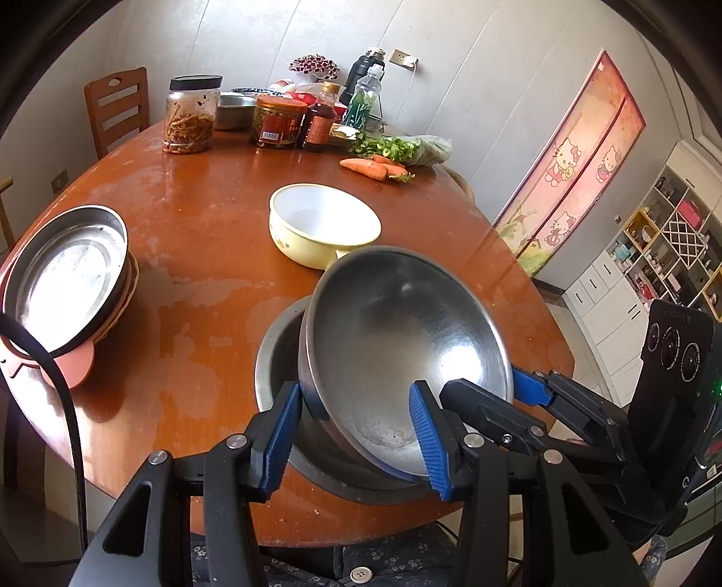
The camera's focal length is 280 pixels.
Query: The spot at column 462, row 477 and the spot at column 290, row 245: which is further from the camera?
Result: Between the spot at column 462, row 477 and the spot at column 290, row 245, the greater distance from the camera belongs to the spot at column 290, row 245.
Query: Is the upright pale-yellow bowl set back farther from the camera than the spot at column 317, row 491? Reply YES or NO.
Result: YES
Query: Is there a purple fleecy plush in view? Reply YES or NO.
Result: NO
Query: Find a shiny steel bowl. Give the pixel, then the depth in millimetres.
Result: column 402, row 343, 165 millimetres
